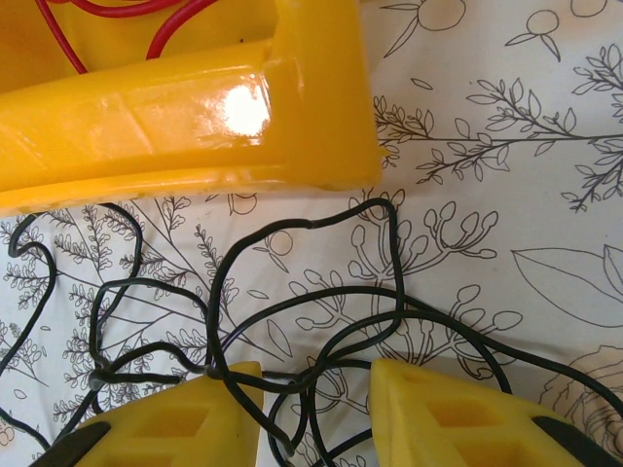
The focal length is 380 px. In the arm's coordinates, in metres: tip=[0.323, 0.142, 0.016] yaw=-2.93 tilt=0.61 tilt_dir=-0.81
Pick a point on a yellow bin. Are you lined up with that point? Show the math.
Yellow bin: pixel (254, 102)
Where the gripper would land if it went straight down: (324, 373)
Offset right in the picture ≈ 0.004 m
Offset up in the picture ≈ 0.054 m
Picture right, in the arm's axes = (cos(yaw), sin(yaw)) = (cos(-2.93), sin(-2.93)) = (-0.978, -0.210)
Picture up, in the arm's axes = (-sin(yaw), cos(yaw)) = (0.210, -0.978)
Move = offset right * picture right + offset up * picture up = 0.004 * (-0.978, -0.210) + 0.054 * (0.210, -0.978) = (0.007, -0.054) m
Goal = tip + move = (0.323, 0.142) + (0.007, -0.054) = (0.330, 0.088) m
Length of the move = sqrt(0.007^2 + (-0.054)^2) = 0.054 m
Lined up (within 0.02 m)? 0.054 >= 0.02, so no
